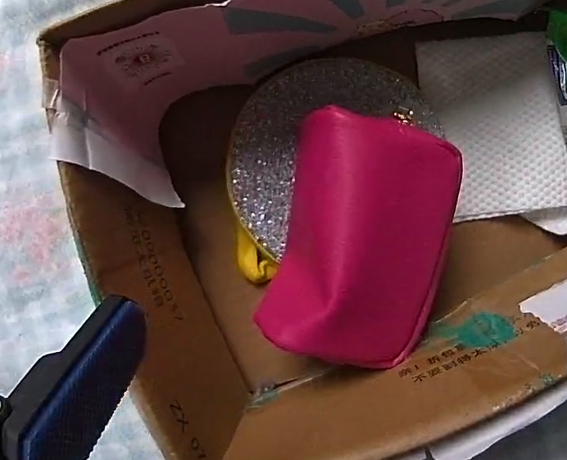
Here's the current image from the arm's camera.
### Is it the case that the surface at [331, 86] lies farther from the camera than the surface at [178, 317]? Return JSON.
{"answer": true}

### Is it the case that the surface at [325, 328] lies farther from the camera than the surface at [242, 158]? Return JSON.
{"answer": false}

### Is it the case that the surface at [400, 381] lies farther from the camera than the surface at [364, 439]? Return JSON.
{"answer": true}

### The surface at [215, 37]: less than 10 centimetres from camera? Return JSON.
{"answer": false}

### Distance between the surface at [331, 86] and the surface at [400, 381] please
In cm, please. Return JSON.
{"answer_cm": 13.8}

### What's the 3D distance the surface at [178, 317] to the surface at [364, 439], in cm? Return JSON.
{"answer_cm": 8.7}

